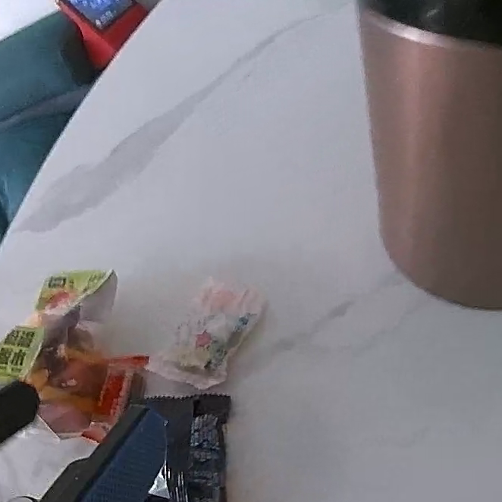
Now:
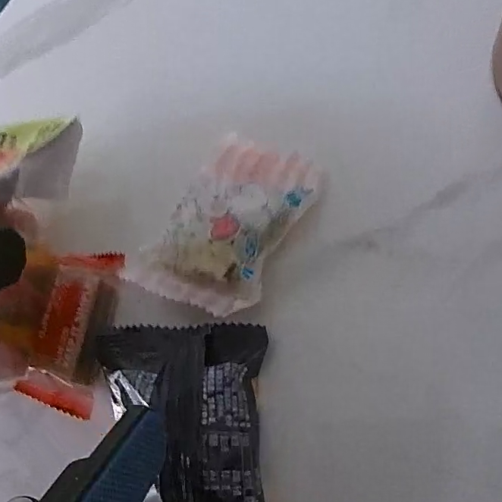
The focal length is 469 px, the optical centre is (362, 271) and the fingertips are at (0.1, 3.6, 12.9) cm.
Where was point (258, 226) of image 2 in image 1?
[223, 338]
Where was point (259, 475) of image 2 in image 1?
[224, 477]
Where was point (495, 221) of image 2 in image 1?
[369, 324]
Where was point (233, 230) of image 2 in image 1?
[208, 340]
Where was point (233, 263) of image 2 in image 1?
[209, 360]
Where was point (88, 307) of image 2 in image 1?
[127, 387]
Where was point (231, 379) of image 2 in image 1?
[207, 422]
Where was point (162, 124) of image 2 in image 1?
[168, 273]
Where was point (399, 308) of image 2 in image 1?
[306, 381]
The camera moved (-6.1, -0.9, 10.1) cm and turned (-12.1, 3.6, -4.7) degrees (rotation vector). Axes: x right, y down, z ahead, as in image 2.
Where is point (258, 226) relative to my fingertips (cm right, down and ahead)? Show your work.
In image 1: (223, 338)
Lens distortion: too large to triangulate
Depth ≈ 14.9 cm
Right of the camera = (x − centre x) × depth ÷ focal length = (258 − 362) × 14.9 ÷ 469 = -3.3 cm
Down from the camera = (y − centre y) × depth ÷ focal length = (226 − 271) × 14.9 ÷ 469 = -1.4 cm
From the fingertips = (right, down, depth) − fingertips = (-3.3, -1.4, 14.9) − (0.1, 3.6, 12.9) = (-3.4, -5.0, 2.0) cm
Between the fingers? no
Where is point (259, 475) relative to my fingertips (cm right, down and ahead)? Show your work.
In image 1: (224, 477)
Lens distortion: too large to triangulate
Depth ≈ 12.6 cm
Right of the camera ≈ -3.0 cm
Down from the camera ≈ 6.0 cm
From the fingertips = (right, down, depth) − fingertips = (-3.0, 6.0, 12.6) − (0.1, 3.6, 12.9) = (-3.1, 2.4, -0.3) cm
Between the fingers? no
